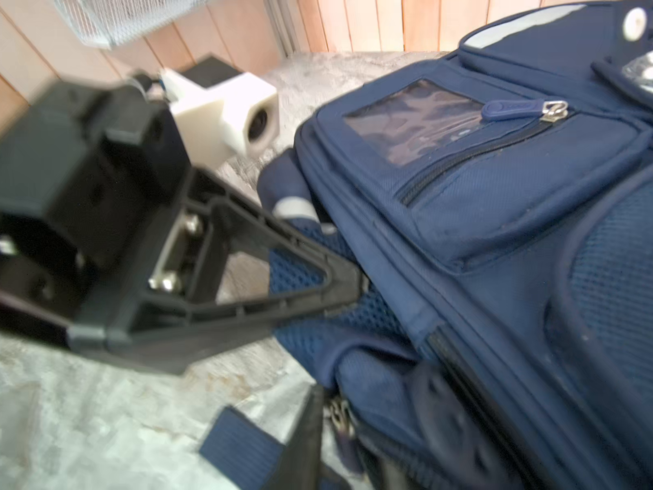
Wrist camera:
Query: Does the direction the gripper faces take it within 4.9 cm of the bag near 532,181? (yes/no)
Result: no
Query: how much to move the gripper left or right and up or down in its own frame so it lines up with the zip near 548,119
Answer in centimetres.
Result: 10.6 cm to the right, 7.6 cm up
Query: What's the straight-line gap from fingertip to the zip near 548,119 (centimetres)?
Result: 15.9 cm
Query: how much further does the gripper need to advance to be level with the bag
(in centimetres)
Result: 4.7 cm
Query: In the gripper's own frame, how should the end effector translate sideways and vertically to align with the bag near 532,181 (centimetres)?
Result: 7.6 cm to the right, 5.7 cm up
